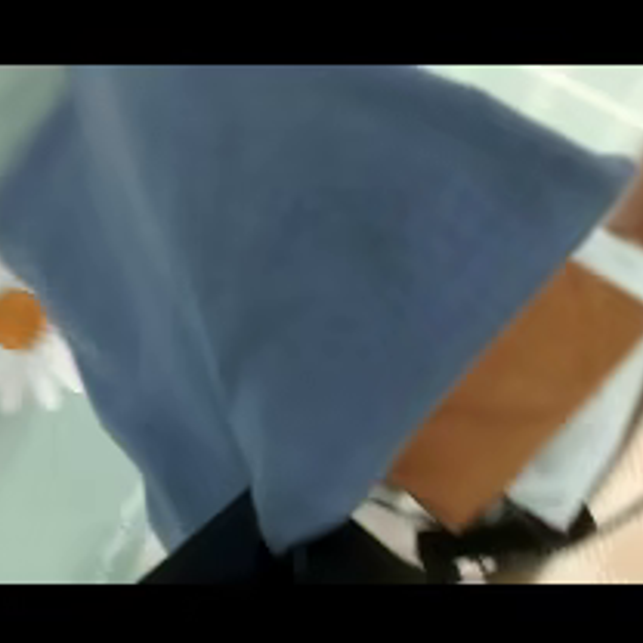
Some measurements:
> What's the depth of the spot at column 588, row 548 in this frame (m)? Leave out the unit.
0.501
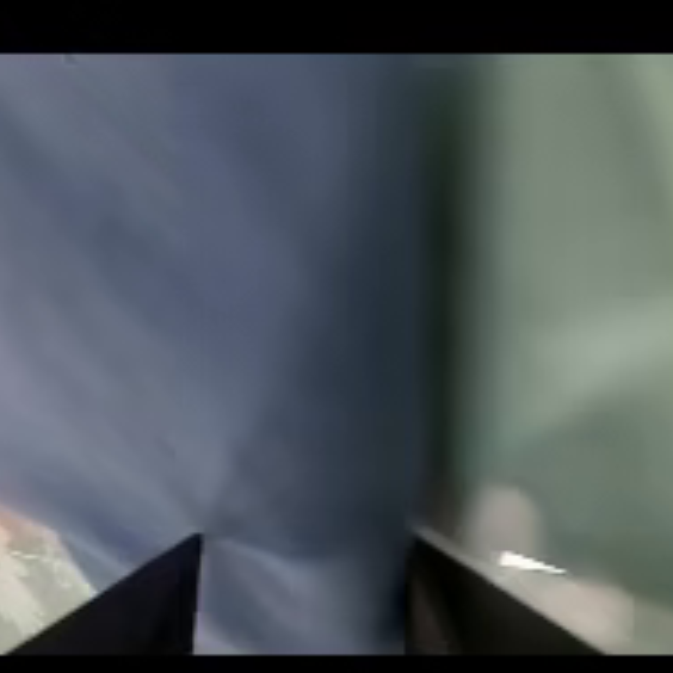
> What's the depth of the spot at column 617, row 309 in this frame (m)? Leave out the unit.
0.121
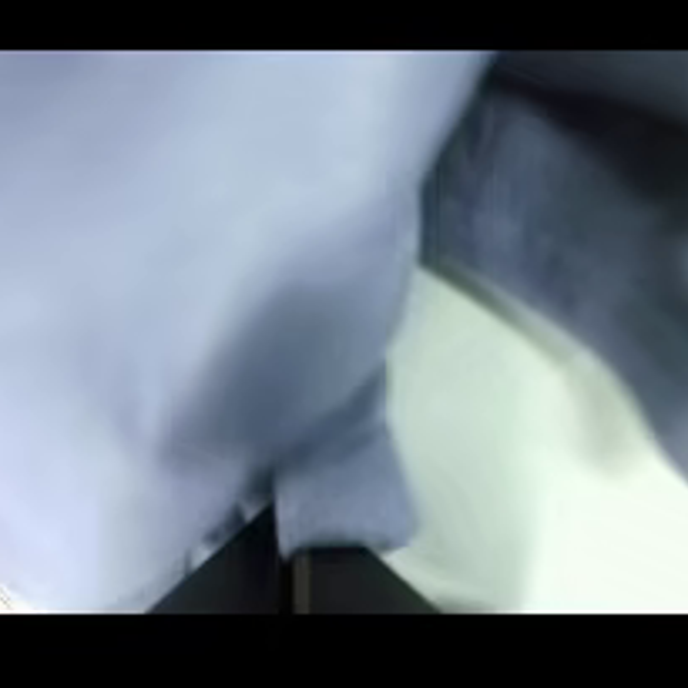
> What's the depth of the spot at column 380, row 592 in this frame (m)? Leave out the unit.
0.138
